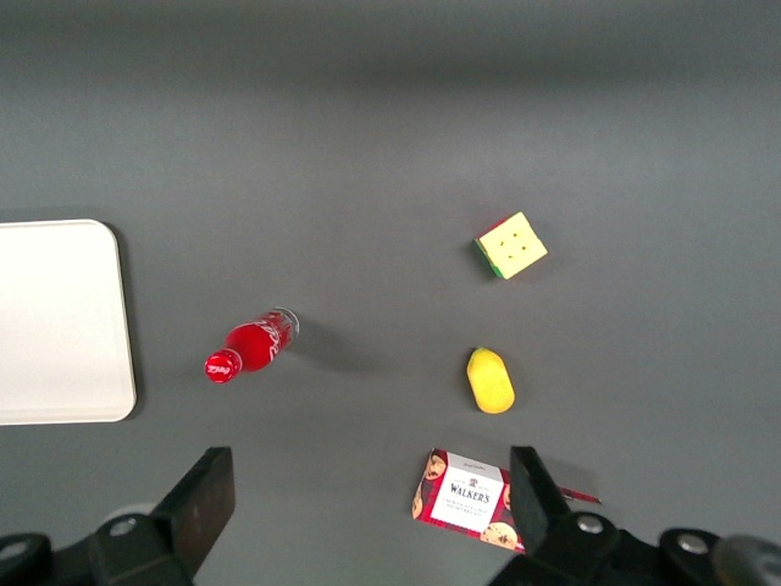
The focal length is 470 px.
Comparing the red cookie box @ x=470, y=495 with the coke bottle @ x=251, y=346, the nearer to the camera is the coke bottle.
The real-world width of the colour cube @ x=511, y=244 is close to 0.060 metres.
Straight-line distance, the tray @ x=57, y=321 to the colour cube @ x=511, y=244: 0.590 metres.
